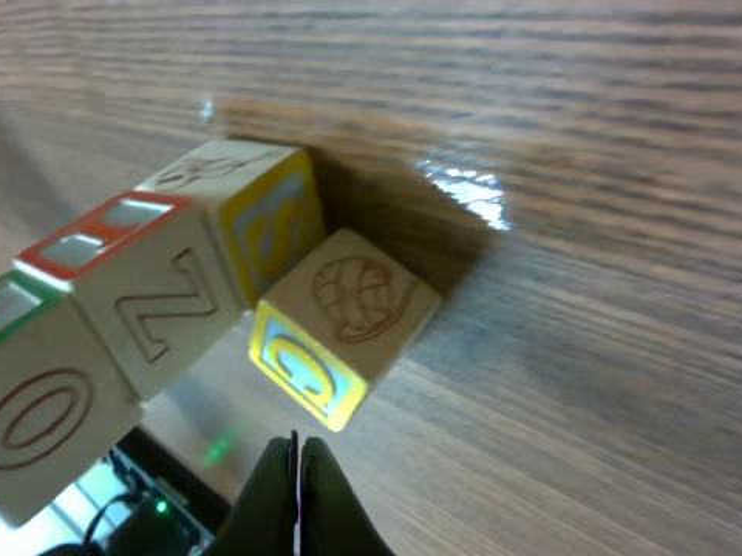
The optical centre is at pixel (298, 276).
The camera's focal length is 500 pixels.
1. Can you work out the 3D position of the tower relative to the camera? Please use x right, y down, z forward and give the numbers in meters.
(-0.032, 0.003, 0.090)
